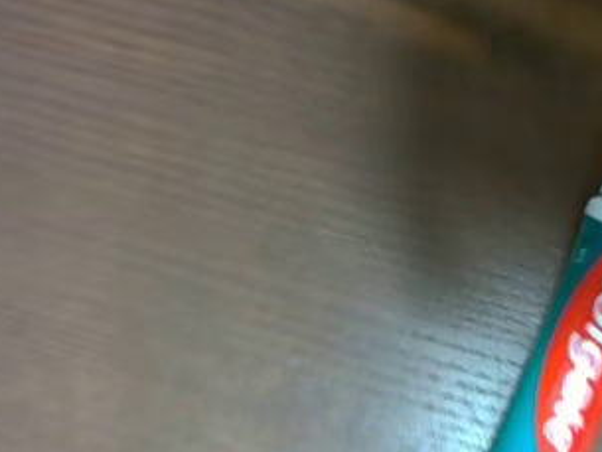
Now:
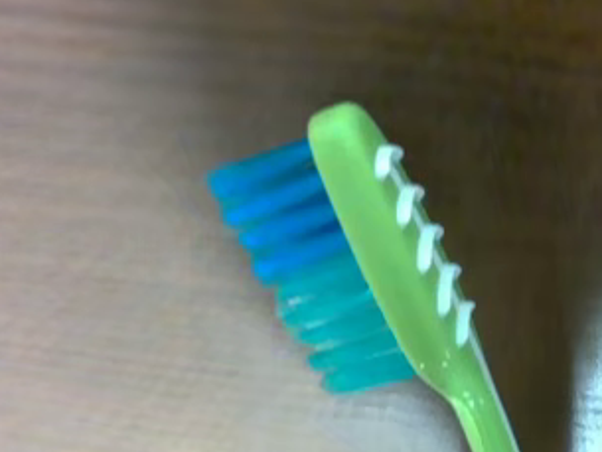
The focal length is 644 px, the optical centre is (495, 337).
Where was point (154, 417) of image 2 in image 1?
[439, 336]
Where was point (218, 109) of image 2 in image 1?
[555, 167]
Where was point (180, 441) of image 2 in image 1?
[446, 356]
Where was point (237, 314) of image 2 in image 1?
[519, 275]
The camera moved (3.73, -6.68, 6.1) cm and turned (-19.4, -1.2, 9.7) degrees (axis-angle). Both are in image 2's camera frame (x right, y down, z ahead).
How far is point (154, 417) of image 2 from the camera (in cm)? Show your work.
Same point in image 1: (439, 336)
Lens distortion: small
Corrected for the turn = (439, 336) rotated by (19.4, 1.2, -9.7) degrees = (431, 120)
Shift in y = 120 − 417 = -297 px
Pixels from centre = 120 − 337 = -217 px
Depth = (focal length × move down − pixels from centre × move ahead) ÷ shift = (644 × (-6.68) − (-217) × 6.1) ÷ (-297) = (-4301.92 − (-1323.7)) ÷ (-297) = -2978.22 ÷ (-297) = 10.0 cm
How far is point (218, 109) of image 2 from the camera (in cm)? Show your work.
Same point in image 1: (555, 167)
Lens distortion: small
Corrected for the turn = (555, 167) rotated by (19.4, 1.2, -9.7) degrees = (525, -111)
Shift in x = 525 − 218 = 307 px
Pixels from centre = 525 − 495 = 30 px
Depth = (focal length × move right − pixels from centre × move ahead) ÷ shift = (644 × 3.73 − 30 × 6.1) ÷ 307 = (2402.12 − 183) ÷ 307 = 2219.12 ÷ 307 = 7.2 cm
